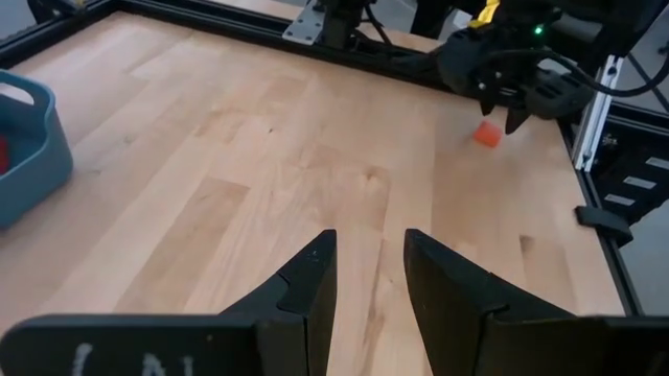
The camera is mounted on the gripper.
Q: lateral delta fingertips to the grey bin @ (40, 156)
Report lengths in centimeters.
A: Left by 25.1 centimeters.
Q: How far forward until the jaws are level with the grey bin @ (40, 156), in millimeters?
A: Approximately 167 millimeters.
